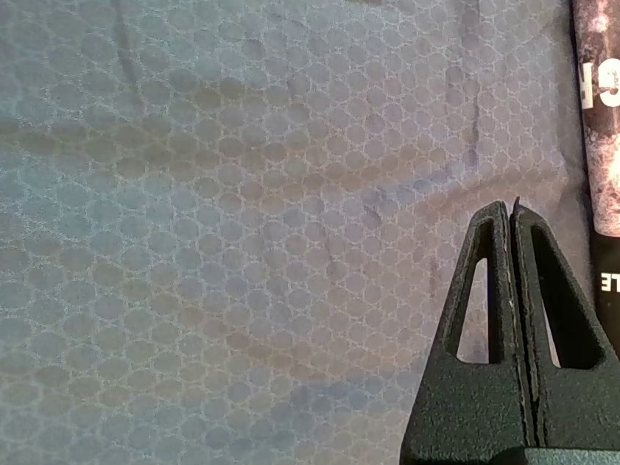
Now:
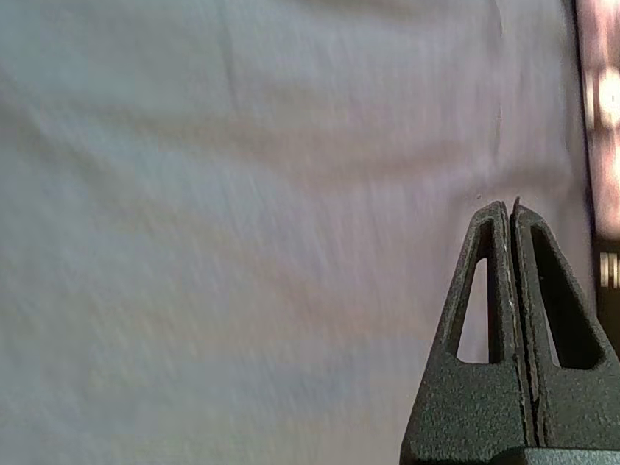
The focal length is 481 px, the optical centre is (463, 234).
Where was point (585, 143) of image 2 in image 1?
[582, 141]
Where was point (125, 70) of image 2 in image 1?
out of view
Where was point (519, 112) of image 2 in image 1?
[503, 111]
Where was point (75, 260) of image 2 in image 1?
out of view
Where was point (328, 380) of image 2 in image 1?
[283, 433]
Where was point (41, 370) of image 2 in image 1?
out of view
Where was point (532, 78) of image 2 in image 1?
[518, 70]
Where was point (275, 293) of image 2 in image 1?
[214, 338]
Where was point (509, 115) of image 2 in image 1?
[492, 115]
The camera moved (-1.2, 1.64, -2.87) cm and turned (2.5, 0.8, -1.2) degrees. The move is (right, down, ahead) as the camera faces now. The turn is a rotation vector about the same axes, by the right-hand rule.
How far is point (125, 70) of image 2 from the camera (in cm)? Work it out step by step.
Same point in image 1: out of view, so can't triangulate
Estimated depth ≈ 15.1 cm
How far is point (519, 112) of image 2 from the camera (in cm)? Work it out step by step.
Same point in image 1: (503, 111)
Lens distortion: small
With the camera's turn undone = (503, 111) rotated by (-2.5, -0.8, 1.2) degrees = (498, 134)
Parallax in y = 134 − 112 = 22 px
Pixels from centre = 134 − 234 = -100 px
Depth = (focal length × move down − pixels from centre × move ahead) ÷ parallax = (481 × 1.64 − (-100) × (-2.87)) ÷ 22 = (788.84 − 287) ÷ 22 = 501.84 ÷ 22 = 22.8 cm
